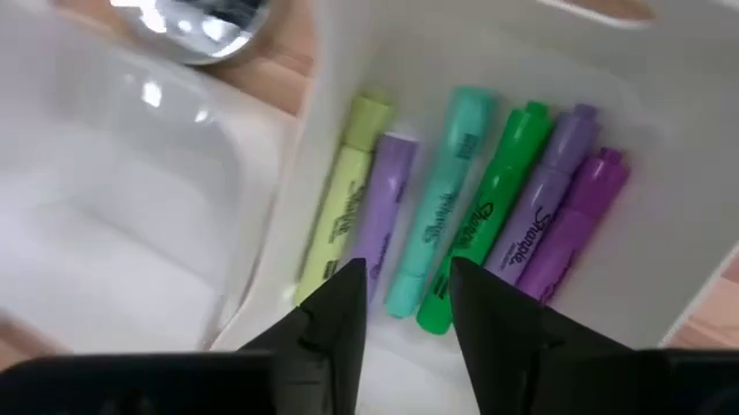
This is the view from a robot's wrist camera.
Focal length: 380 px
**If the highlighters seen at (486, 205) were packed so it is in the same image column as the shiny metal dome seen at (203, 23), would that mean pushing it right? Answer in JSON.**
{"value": "no"}

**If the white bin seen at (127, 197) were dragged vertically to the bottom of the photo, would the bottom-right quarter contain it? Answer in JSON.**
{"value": "no"}

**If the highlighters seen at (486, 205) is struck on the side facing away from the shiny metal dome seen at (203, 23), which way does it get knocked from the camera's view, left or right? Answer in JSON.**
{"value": "left"}

